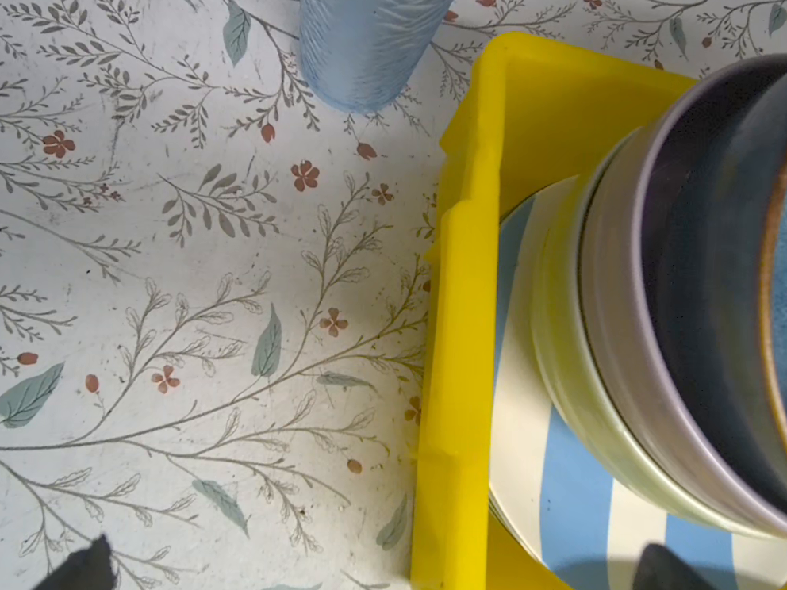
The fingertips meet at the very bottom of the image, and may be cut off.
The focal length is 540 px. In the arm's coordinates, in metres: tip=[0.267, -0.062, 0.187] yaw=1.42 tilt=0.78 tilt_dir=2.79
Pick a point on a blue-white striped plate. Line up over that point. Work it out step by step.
Blue-white striped plate: pixel (569, 511)
Spot straight below the gripper: (291, 495)
Error right in the picture ≈ 0.119 m
Error up in the picture ≈ -0.006 m
Picture right, in the arm's axes = (cos(yaw), sin(yaw)) = (cos(1.42), sin(1.42)) = (0.150, 0.989)
Picture up, in the arm's axes = (-sin(yaw), cos(yaw)) = (-0.989, 0.150)
Move = error right · picture right + error up · picture up = 0.119 · (0.150, 0.989) + (-0.006) · (-0.989, 0.150) = (0.024, 0.117) m
New position = tip + move = (0.267, -0.062) + (0.024, 0.117) = (0.291, 0.055) m
Length of the move = √(0.024² + 0.117²) = 0.119 m
Lined up already (within 0.02 m)? 0.119 ≥ 0.02, so no
